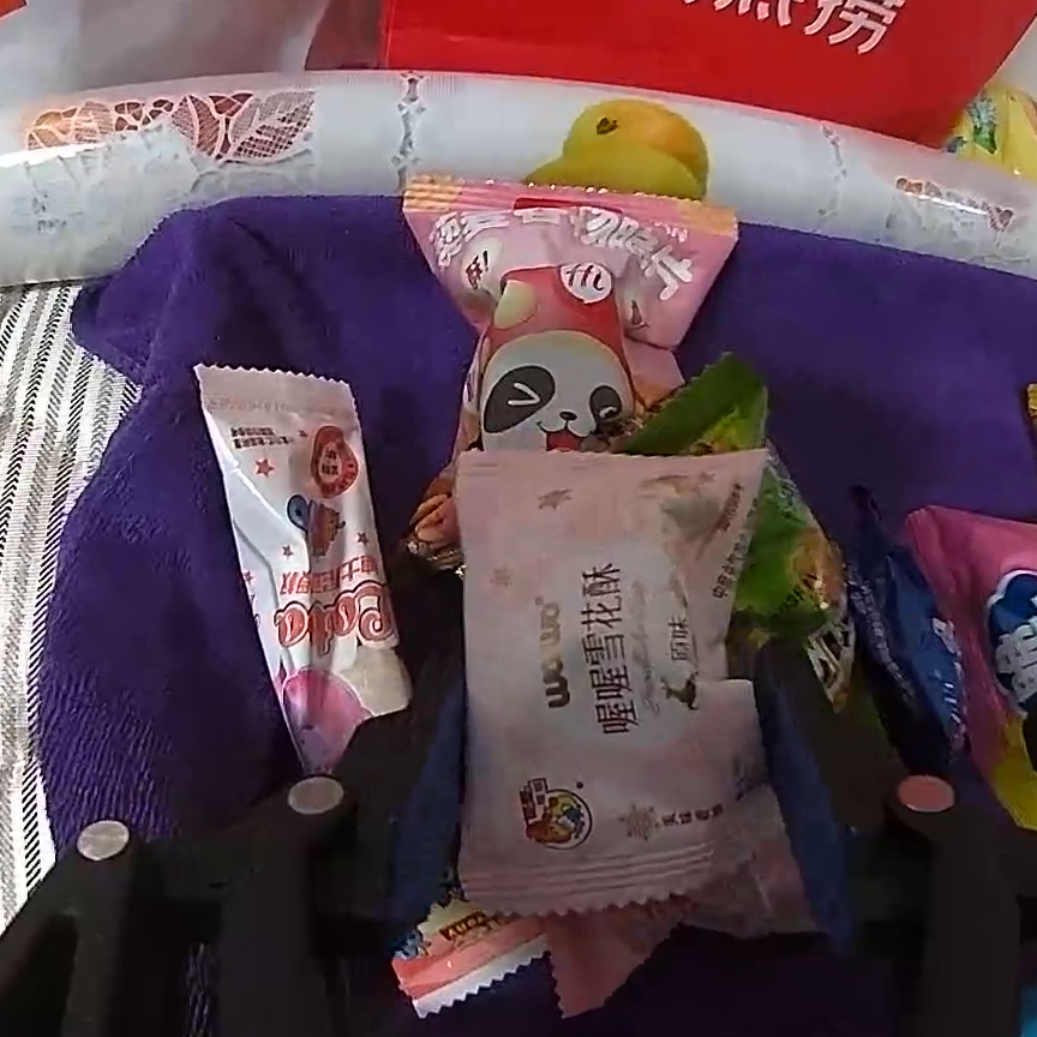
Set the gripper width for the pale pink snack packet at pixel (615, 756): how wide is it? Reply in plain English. The span of the pale pink snack packet at pixel (615, 756) from edge to edge is 4.1 centimetres.
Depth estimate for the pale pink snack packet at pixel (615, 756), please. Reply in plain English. In this image, the depth of the pale pink snack packet at pixel (615, 756) is roughly 10.0 centimetres.
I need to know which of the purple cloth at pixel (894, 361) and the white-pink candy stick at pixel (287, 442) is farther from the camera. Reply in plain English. Out of the purple cloth at pixel (894, 361) and the white-pink candy stick at pixel (287, 442), the one further from the camera is the purple cloth.
